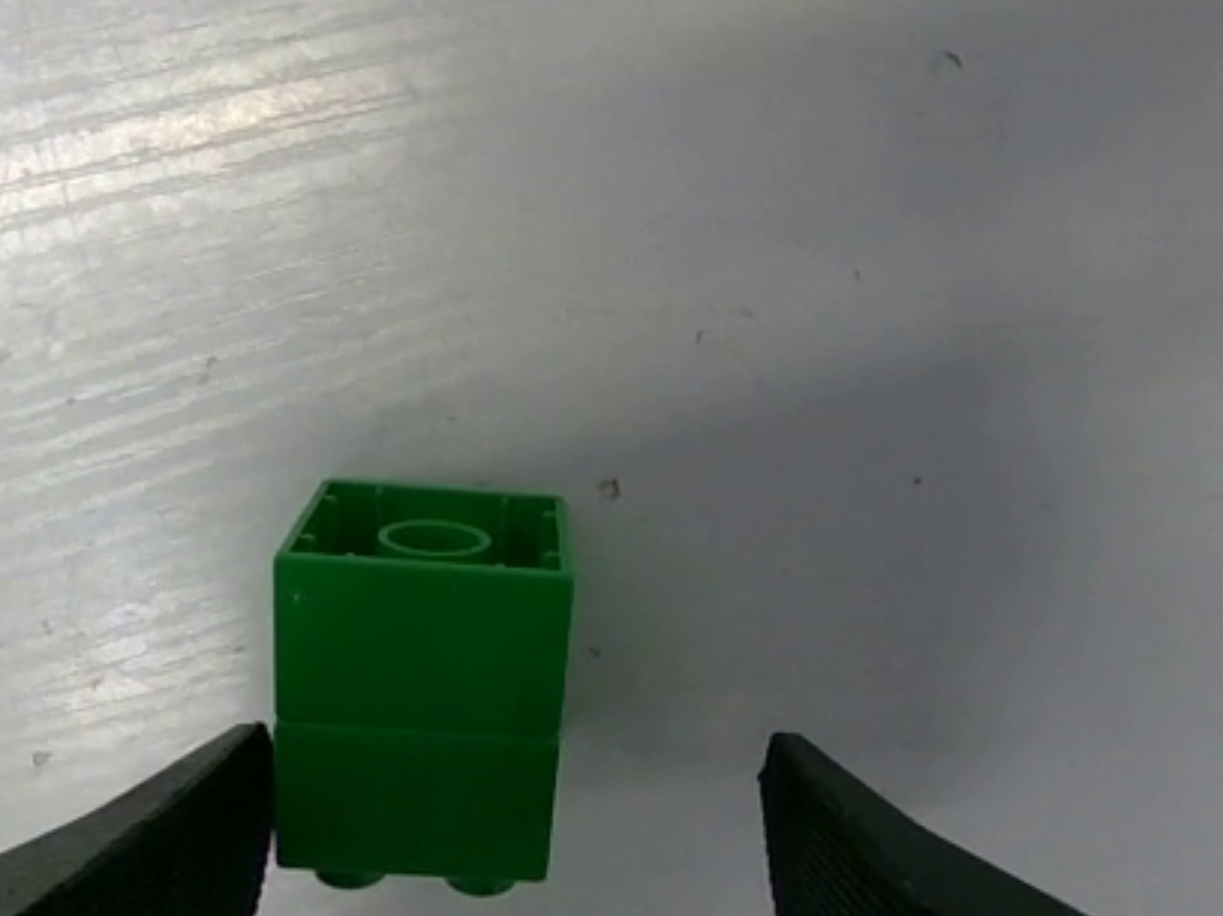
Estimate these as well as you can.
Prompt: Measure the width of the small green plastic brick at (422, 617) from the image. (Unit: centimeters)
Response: The small green plastic brick at (422, 617): about 3.0 cm.

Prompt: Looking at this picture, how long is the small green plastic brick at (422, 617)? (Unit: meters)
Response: 0.047 m.

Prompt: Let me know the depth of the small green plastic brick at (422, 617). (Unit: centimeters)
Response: Looks like 12.3 cm.

